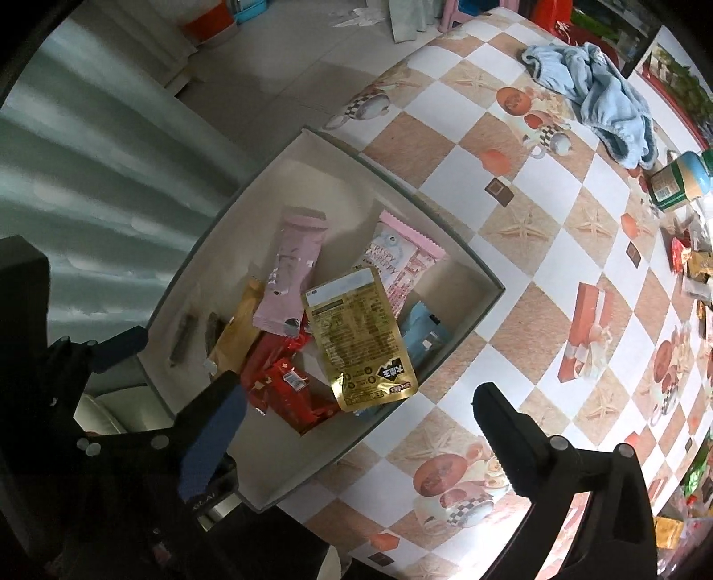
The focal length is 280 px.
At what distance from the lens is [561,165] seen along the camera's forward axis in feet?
0.659

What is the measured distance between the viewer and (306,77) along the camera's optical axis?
91.5 cm

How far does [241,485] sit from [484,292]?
287mm

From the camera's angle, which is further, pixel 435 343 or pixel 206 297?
pixel 206 297

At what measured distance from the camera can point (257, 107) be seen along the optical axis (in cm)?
94.8

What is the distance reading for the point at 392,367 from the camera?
181 millimetres

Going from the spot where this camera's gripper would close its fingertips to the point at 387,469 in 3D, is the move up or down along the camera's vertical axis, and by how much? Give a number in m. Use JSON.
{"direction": "down", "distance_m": 0.112}

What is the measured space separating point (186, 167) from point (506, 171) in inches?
29.52

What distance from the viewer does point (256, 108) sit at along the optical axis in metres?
0.948

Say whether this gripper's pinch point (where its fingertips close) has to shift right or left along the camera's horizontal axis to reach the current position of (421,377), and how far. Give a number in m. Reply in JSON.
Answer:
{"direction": "right", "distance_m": 0.043}

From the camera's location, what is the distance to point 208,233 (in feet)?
0.698

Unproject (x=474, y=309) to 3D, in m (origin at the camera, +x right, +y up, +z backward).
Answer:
(0.090, -0.004, -0.201)

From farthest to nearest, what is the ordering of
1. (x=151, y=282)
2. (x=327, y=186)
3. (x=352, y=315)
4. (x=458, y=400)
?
(x=151, y=282) > (x=327, y=186) > (x=458, y=400) > (x=352, y=315)

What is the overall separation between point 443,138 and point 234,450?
1.224ft

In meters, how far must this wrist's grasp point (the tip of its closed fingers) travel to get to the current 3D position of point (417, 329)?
0.088

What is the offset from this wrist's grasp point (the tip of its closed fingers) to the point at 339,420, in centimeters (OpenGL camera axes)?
(-1.8, -6.2, -8.8)

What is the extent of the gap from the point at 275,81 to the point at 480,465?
1.498 meters

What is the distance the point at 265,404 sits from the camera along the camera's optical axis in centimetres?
21.1

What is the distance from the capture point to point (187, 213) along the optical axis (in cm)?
71.5

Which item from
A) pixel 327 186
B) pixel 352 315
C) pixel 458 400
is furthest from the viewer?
pixel 327 186

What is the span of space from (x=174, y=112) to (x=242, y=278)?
0.541 metres

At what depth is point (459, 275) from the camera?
0.211 m

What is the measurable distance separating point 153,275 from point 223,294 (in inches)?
25.87

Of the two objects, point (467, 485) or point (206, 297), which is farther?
point (206, 297)

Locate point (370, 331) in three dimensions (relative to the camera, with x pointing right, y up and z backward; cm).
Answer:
(0.8, -1.8, -18.5)

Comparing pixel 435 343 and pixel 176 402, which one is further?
pixel 176 402

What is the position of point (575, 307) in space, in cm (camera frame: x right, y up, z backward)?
(19.8, -0.3, -19.5)
